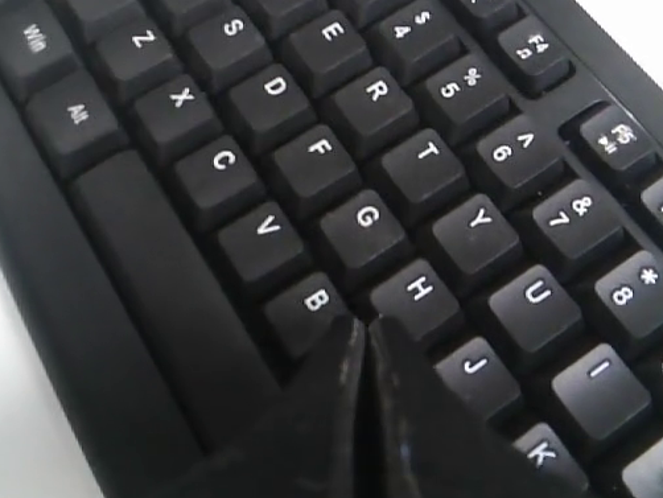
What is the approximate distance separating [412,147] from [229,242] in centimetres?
4.4

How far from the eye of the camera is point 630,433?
0.120 metres

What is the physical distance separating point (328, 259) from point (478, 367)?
0.037m

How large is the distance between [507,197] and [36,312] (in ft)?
0.335

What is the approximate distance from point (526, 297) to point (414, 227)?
0.088 feet

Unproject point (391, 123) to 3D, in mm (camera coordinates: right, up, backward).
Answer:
(13, 28, -142)

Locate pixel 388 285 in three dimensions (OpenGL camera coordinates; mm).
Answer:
(12, -7, -131)

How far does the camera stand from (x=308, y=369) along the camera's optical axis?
95mm

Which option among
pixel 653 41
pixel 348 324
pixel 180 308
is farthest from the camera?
pixel 653 41

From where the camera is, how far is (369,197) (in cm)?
13.7

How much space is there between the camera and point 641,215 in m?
0.133

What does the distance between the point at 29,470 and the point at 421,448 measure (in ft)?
0.340

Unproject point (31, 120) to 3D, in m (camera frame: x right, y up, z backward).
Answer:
(-0.068, 0.029, -0.151)

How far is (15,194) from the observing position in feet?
0.485

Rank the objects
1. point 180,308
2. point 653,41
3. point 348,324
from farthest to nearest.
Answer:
point 653,41 > point 180,308 > point 348,324

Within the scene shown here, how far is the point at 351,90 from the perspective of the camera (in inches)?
5.71

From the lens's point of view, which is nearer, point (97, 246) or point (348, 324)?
point (348, 324)

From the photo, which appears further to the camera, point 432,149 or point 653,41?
point 653,41

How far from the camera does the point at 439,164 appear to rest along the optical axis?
0.139m

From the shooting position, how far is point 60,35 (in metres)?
0.155

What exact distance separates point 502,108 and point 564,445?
0.233 feet

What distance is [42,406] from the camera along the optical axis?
147 millimetres

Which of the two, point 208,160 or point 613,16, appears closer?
point 208,160
